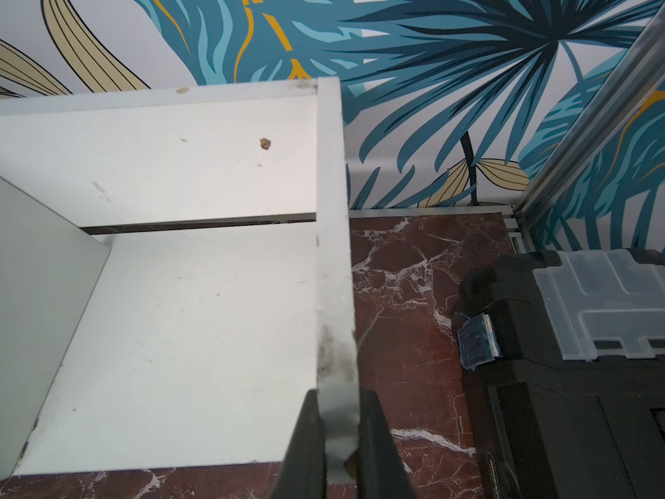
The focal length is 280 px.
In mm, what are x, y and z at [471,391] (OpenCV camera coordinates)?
(177, 168, 349)

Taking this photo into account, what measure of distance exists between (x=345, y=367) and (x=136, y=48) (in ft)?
1.395

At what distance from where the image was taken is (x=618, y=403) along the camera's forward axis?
0.214 metres

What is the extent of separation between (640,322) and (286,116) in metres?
0.339

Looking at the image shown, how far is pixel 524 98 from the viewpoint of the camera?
36.5 centimetres

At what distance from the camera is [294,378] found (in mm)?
176

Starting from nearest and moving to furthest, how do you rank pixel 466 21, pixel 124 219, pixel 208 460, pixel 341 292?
pixel 341 292, pixel 208 460, pixel 124 219, pixel 466 21

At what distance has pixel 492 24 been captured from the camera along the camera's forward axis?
29.8 cm

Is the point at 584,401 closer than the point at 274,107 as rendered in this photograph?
No

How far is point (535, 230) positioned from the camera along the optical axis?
0.519 m

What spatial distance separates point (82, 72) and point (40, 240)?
28.9cm

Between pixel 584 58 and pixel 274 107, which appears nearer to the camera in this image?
pixel 274 107

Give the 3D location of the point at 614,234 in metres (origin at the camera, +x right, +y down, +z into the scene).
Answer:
(0.390, -0.019, 0.368)

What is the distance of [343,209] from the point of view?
0.311ft

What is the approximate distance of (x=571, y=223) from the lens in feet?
1.448

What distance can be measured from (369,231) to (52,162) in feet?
1.380

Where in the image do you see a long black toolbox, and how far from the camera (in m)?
[599,389], 0.219 m

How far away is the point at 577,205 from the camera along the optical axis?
0.430 meters
